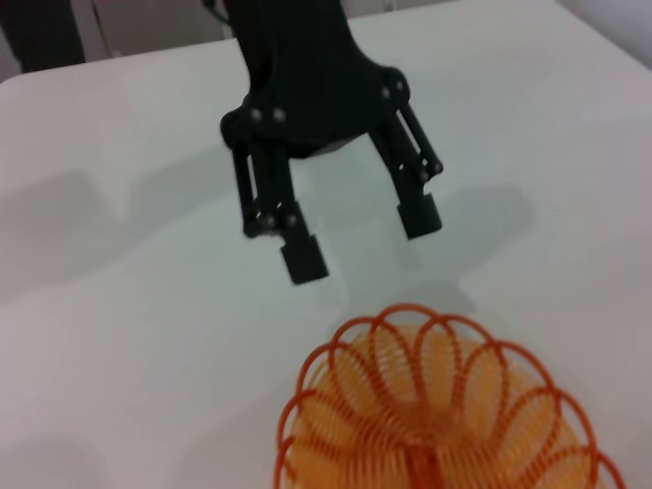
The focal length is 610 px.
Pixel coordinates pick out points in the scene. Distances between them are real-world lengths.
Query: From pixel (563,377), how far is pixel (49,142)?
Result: Best guess: 44.7 cm.
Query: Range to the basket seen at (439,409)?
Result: Roughly 30.9 cm from the viewpoint.
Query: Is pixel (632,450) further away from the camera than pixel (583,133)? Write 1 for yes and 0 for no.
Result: 0
